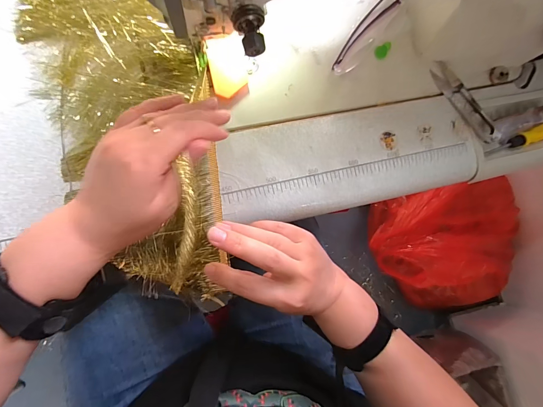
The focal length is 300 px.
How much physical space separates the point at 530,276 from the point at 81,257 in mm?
1269

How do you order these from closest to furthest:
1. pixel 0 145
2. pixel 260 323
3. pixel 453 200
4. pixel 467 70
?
1. pixel 0 145
2. pixel 467 70
3. pixel 260 323
4. pixel 453 200

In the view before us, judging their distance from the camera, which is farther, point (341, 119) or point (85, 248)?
point (341, 119)

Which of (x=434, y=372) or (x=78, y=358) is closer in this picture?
(x=434, y=372)

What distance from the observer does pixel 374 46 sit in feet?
1.218

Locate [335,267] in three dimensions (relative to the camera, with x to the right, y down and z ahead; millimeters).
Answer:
(68, 67, 320)

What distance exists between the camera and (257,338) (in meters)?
0.443

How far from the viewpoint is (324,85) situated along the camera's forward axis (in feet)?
1.184

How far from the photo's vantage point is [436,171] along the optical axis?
38.1 centimetres

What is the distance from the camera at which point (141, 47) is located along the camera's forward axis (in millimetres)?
330

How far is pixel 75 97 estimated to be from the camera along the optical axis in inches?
12.41

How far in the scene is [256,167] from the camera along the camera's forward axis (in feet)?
1.126

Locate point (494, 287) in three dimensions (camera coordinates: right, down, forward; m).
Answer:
(0.692, 0.260, 0.946)

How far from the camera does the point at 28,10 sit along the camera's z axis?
1.010 feet

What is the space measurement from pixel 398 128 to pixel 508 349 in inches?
33.40

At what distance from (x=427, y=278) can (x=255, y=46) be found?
802 mm

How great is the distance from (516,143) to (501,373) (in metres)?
0.786

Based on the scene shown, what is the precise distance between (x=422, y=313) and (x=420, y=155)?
0.925 m

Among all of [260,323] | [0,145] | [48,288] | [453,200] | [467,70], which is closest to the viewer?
[48,288]

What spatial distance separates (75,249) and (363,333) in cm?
26.8

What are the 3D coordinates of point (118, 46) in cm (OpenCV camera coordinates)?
(-16.1, -16.6, 32.1)

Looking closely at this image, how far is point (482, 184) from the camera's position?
0.901 metres

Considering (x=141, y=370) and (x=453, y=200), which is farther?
(x=453, y=200)
